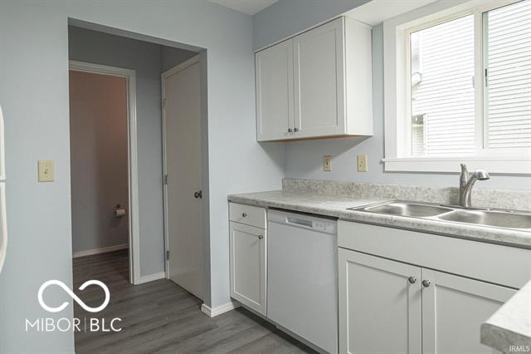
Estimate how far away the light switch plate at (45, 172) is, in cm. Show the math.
Edges: (45, 160), (45, 182)
True span: about 12.3 cm
Apparent span = 182 - 160 = 22 px
Focal length: about 340 px
Depth = focal length * true span / apparent span = 340 * 12.3 / 22 = 190.1 cm
